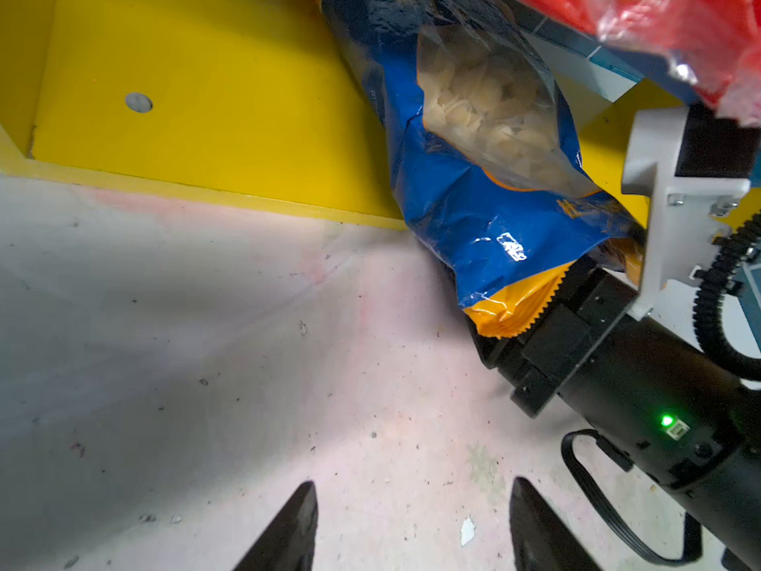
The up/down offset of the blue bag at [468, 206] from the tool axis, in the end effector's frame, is 5.8 cm up.
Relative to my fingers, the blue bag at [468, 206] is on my right.
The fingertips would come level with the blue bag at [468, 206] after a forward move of 7.9 cm.
